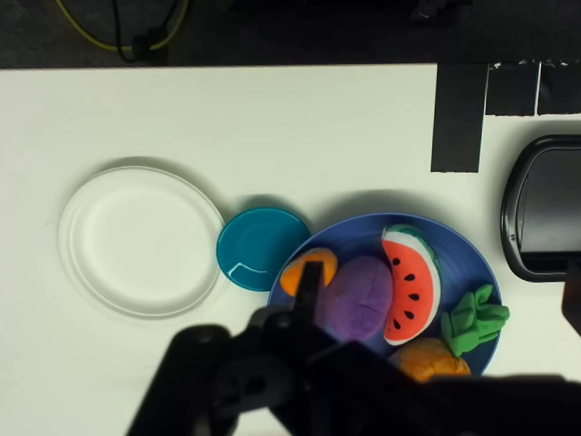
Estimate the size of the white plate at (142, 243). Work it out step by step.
Physical size ≈ 16.0 cm
Opposite edges: (58, 242), (216, 242)
Apparent size = 216 - 58 = 158 px
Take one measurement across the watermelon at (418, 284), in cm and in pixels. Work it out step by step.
Physical size ≈ 4.7 cm
Opposite edges: (393, 285), (441, 284)
Apparent size = √((441 - 393)² + (285 - 284)²) = 48 px
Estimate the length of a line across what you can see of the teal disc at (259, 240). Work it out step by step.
Physical size ≈ 9.6 cm
Opposite edges: (230, 280), (283, 209)
Apparent size = √((283 - 230)² + (280 - 209)²) = 89 px
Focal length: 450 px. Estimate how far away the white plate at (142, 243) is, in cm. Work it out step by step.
Depth = focal length × physical size / apparent size = 450 × 16.0 / 158 = 45.6 cm
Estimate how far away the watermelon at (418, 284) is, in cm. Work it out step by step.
Depth = focal length × physical size / apparent size = 450 × 4.7 / 48 = 44.1 cm
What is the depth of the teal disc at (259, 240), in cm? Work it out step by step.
Depth = focal length × physical size / apparent size = 450 × 9.6 / 89 = 48.5 cm
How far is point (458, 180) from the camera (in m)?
0.469
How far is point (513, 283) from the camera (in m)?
0.505
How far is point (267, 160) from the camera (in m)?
0.457
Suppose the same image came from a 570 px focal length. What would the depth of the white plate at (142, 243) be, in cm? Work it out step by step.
Depth = focal length × physical size / apparent size = 570 × 16.0 / 158 = 57.7 cm
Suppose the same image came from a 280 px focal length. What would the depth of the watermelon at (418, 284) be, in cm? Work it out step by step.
Depth = focal length × physical size / apparent size = 280 × 4.7 / 48 = 27.4 cm
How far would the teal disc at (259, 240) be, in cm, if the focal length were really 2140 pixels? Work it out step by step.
Depth = focal length × physical size / apparent size = 2140 × 9.6 / 89 = 230.8 cm
